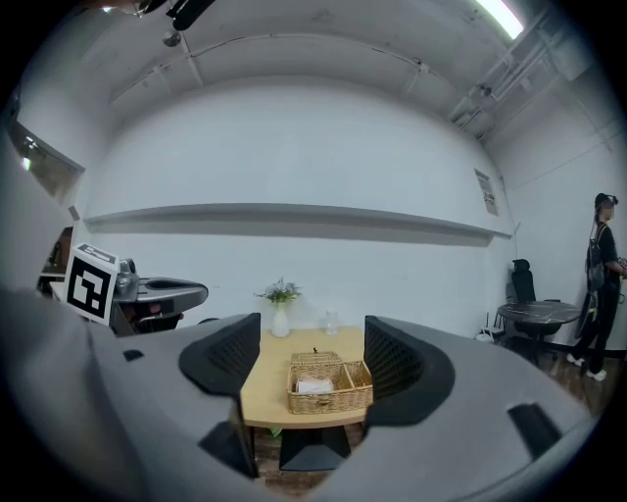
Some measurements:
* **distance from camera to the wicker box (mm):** 337
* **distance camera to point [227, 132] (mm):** 837
